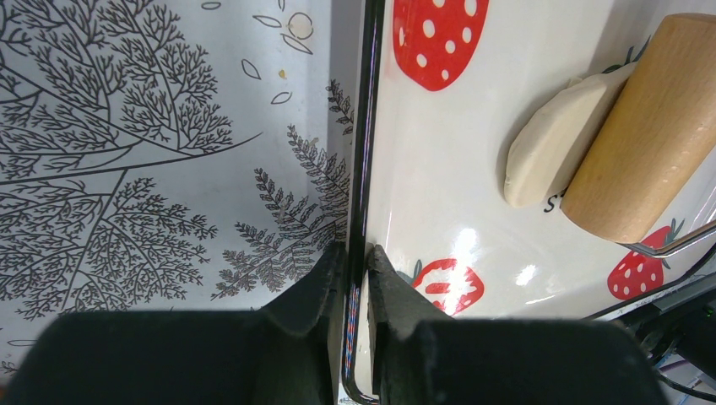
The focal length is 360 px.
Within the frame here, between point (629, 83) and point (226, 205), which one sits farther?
point (629, 83)

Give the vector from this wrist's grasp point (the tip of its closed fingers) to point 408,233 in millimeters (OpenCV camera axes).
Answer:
(24, -7, 13)

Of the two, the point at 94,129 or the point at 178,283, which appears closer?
the point at 94,129

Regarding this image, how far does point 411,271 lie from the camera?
175 millimetres

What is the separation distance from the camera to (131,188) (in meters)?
0.11

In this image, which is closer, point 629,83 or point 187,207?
point 187,207

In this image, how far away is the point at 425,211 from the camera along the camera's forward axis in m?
0.16

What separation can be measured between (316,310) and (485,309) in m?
0.17

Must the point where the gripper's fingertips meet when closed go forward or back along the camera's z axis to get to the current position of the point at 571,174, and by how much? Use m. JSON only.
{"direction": "forward", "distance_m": 0.039}

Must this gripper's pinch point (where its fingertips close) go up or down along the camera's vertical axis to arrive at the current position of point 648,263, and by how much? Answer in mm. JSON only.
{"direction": "down", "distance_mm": 29}

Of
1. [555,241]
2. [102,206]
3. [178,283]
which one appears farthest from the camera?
[555,241]

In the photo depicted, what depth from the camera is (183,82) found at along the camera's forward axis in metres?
0.10

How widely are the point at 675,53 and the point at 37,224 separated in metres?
0.23

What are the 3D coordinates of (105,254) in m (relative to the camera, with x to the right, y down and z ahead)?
(-0.078, 0.015, 0.111)

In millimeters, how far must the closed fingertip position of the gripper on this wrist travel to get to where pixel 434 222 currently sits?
42

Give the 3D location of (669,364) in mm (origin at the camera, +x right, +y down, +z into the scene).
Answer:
(363, 186, 421)

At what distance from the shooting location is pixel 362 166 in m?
0.13

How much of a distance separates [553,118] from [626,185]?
0.05 meters

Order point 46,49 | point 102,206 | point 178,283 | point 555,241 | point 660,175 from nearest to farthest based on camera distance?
1. point 46,49
2. point 102,206
3. point 178,283
4. point 660,175
5. point 555,241

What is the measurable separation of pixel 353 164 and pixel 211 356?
0.11m

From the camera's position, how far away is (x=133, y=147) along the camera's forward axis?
0.10 meters

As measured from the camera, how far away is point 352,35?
0.11 metres

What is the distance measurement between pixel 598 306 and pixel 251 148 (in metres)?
0.31

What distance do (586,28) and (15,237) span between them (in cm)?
21.3

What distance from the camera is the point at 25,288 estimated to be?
10.6 centimetres

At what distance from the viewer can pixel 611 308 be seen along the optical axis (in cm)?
31.1

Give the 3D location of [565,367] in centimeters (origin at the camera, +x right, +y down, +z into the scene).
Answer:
(1.8, 1.4, 3.1)
